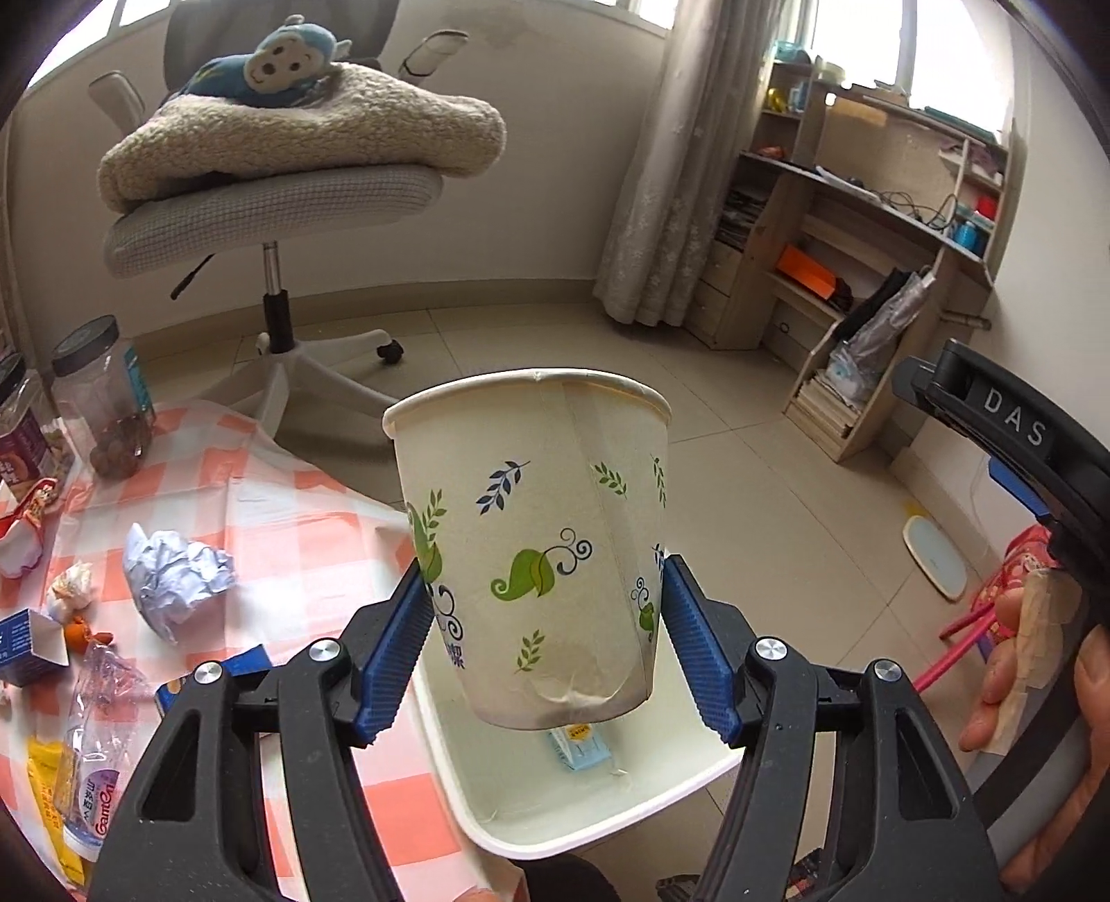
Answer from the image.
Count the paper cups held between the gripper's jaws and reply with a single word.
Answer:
One
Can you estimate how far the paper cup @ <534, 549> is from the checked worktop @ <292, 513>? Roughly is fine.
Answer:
13 inches
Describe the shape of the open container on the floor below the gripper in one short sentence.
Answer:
It is roughly rectangular with rounded corners.
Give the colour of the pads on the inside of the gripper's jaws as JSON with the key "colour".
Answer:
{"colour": "blue"}
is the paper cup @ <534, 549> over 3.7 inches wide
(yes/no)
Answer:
no
